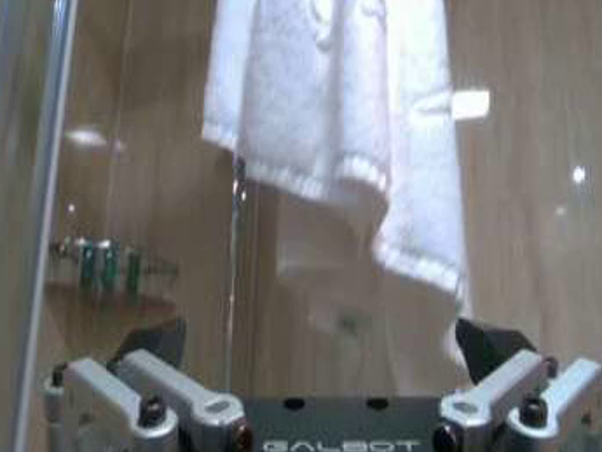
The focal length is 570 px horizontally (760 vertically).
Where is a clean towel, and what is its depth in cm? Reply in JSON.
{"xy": [328, 84], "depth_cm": 58.7}
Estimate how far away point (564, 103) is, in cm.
131.3
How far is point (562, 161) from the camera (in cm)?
127.6
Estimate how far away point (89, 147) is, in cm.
149.5
